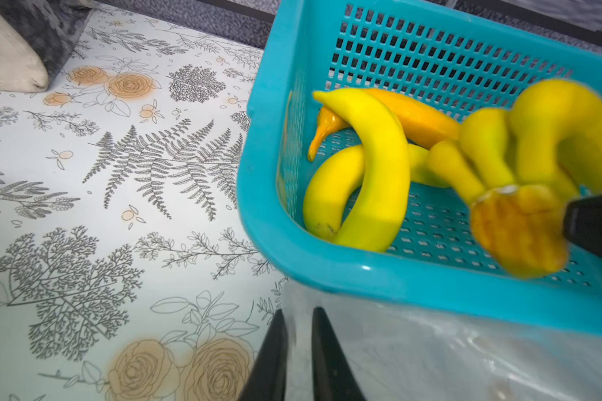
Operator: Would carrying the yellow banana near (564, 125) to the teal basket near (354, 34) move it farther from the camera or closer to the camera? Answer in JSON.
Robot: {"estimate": "farther"}
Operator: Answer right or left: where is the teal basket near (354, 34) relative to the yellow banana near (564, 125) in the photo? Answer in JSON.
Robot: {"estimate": "left"}
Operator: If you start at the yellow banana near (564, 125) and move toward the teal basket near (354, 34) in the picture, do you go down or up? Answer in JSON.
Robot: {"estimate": "up"}
